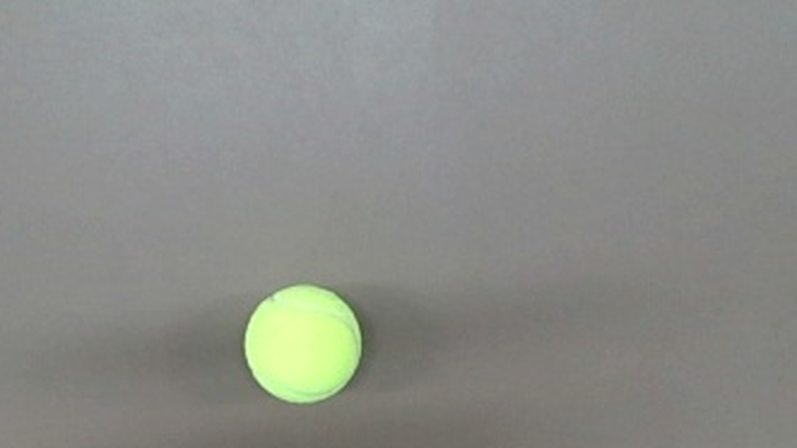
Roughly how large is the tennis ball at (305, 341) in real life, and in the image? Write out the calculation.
Physical size ≈ 6.1 cm
Opposite edges: (262, 385), (344, 303)
Size in pixels = √((344 − 262)² + (385 − 303)²) = 116 px
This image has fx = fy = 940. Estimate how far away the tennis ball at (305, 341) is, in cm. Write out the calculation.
Distance from the camera = focal length × physical size / size in pixels = 940 × 6.1 / 116 = 49.4 cm
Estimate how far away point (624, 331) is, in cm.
55.7
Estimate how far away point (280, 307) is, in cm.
49.2
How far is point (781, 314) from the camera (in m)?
0.553
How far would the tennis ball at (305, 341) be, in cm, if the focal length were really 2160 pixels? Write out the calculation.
Distance from the camera = focal length × physical size / size in pixels = 2160 × 6.1 / 116 = 113.6 cm
